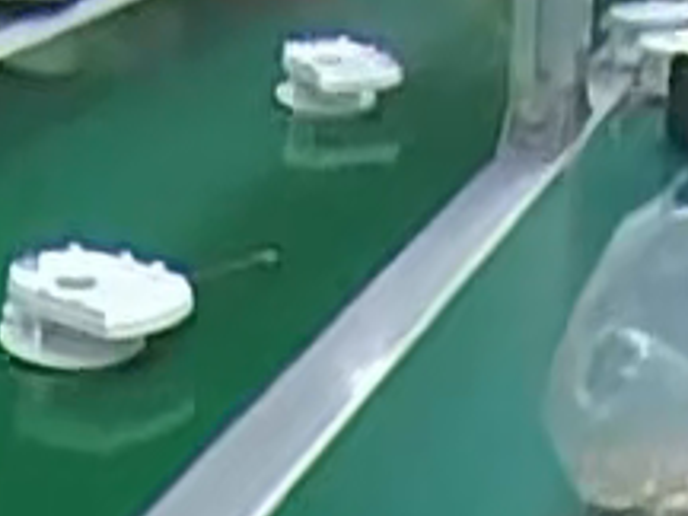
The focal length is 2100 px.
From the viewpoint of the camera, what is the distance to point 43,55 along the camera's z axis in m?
1.919

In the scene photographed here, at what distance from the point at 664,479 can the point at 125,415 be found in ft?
1.022

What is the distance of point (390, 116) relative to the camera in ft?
4.948

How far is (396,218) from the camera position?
1621mm

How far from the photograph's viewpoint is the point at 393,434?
84.5 cm

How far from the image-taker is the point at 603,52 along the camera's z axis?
1634 mm

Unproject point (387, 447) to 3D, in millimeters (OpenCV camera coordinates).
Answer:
(17, 76, 840)

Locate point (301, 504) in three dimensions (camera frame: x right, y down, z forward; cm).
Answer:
(-1.7, 9.4, 80.3)

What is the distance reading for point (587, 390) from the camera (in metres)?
0.653

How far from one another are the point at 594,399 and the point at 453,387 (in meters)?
0.207

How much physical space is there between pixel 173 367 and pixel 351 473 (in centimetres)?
16.2

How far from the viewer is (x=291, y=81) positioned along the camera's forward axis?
158.9 cm

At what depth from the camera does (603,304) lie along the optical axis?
27.10 inches

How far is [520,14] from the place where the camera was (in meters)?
1.902

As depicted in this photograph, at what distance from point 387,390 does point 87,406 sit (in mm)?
157

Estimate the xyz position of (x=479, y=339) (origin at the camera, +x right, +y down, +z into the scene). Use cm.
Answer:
(5.7, 3.4, 88.7)
